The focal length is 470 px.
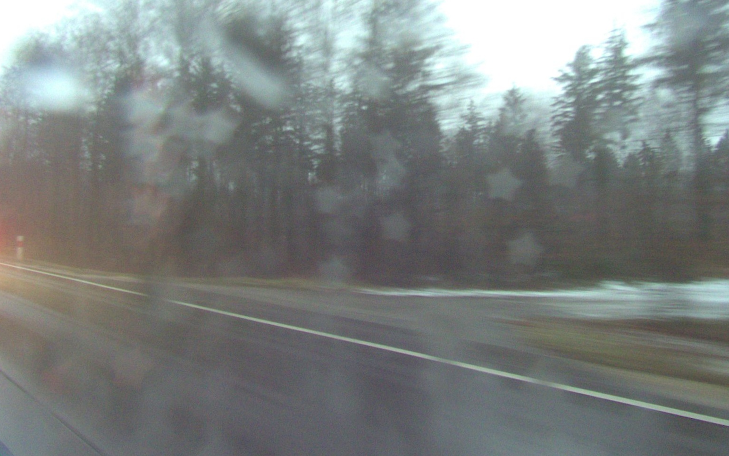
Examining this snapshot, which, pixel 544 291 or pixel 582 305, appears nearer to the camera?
pixel 582 305

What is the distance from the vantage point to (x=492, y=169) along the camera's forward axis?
61.8 feet

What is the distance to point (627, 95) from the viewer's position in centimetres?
956

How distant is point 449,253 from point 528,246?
405 cm

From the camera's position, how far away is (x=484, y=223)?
19317mm

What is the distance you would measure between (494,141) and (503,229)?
3718 millimetres

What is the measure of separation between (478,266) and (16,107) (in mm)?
48038

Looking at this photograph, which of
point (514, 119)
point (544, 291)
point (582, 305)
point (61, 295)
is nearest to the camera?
point (61, 295)

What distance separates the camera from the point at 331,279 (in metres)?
15.1

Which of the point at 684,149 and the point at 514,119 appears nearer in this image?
the point at 684,149

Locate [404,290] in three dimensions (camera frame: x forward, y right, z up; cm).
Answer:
(1429, 123, -182)

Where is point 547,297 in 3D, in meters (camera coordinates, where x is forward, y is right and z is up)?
(14.84, 5.76, -2.11)

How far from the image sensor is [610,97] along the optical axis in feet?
33.7

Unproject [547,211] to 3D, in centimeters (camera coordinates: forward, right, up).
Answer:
(1838, 717, 64)

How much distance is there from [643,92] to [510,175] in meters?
11.8

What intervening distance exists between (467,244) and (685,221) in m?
9.22

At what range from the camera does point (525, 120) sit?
17.9m

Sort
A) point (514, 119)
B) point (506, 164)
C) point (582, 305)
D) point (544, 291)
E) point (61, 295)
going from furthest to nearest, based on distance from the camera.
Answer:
1. point (506, 164)
2. point (514, 119)
3. point (544, 291)
4. point (582, 305)
5. point (61, 295)

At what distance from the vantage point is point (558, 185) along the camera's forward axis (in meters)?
17.7

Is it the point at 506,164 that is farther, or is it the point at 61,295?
the point at 506,164

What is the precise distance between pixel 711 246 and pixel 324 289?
9022mm

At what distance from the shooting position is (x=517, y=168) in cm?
1861

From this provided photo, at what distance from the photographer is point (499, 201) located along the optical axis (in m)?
20.2
